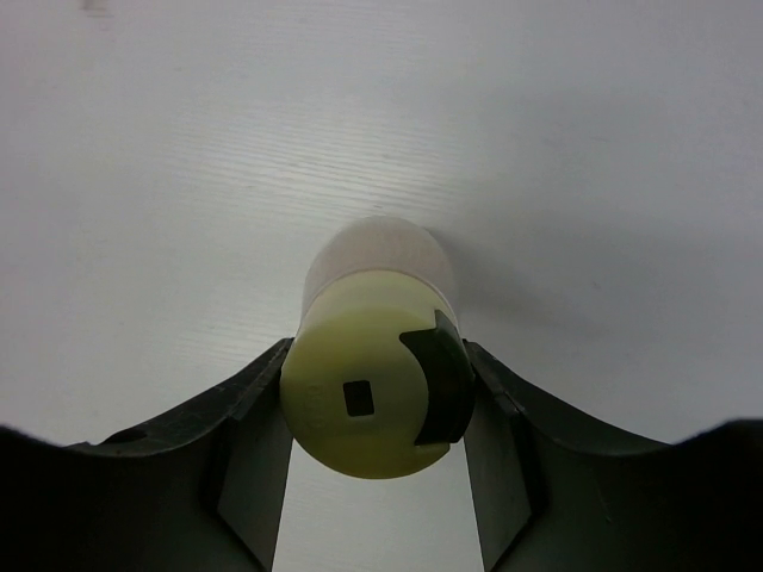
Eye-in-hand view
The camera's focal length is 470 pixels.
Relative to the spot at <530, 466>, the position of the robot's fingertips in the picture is higher.
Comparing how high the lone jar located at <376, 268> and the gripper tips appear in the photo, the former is higher.
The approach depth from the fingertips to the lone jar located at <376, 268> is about 1.0 cm.
